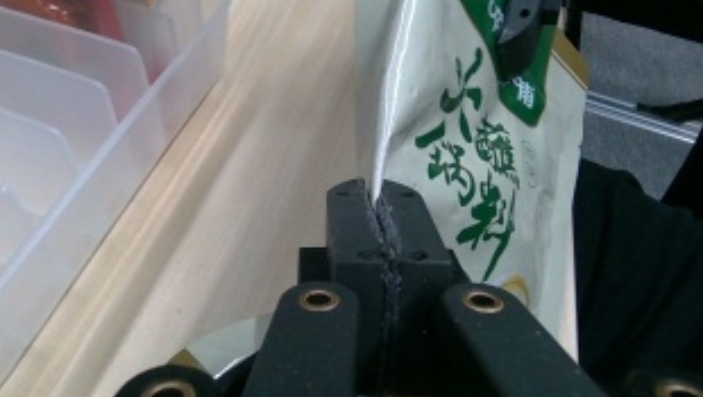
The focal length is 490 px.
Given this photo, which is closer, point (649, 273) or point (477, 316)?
point (477, 316)

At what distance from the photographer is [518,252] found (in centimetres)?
16.0

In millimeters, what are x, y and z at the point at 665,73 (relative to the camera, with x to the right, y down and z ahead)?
(876, -349, 1406)

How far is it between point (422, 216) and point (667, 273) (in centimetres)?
28.8

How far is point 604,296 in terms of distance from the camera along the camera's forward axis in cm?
31.0

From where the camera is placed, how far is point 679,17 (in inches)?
46.99

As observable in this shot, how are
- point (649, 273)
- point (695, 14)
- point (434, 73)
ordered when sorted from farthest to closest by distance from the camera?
point (695, 14)
point (649, 273)
point (434, 73)

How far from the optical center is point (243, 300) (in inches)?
7.85

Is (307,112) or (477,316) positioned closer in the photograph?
(477,316)

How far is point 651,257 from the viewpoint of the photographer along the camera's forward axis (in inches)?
12.68

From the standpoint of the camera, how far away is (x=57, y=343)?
0.178 meters

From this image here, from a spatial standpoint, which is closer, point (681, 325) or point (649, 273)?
point (681, 325)

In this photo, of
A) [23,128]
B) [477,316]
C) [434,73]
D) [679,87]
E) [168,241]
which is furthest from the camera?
[679,87]

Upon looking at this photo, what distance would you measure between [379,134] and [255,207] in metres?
0.129

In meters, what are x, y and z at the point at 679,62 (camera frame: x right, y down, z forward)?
(0.943, -0.393, 1.452)

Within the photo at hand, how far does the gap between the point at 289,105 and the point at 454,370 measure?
0.220 m

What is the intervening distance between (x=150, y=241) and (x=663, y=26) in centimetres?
141.3

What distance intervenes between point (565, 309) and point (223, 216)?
0.155m

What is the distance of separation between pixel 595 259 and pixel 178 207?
260mm

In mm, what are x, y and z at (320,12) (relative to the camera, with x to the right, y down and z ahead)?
(-21, -125, 327)

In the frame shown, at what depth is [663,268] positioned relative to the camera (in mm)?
317

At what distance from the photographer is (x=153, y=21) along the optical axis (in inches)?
7.85

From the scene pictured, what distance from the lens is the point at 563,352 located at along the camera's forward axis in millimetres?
62
